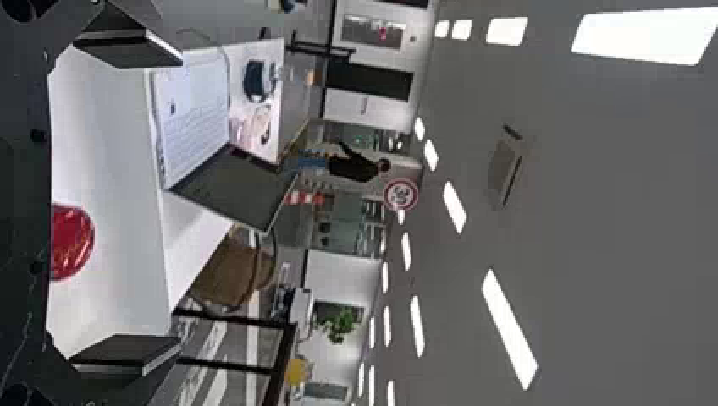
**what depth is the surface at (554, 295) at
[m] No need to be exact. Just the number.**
2.68

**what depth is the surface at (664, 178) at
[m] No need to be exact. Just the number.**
1.92

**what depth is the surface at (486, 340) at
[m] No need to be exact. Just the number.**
3.57

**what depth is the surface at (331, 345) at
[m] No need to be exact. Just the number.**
8.67

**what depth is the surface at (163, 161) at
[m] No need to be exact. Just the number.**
0.73

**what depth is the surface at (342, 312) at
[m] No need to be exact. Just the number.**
9.00

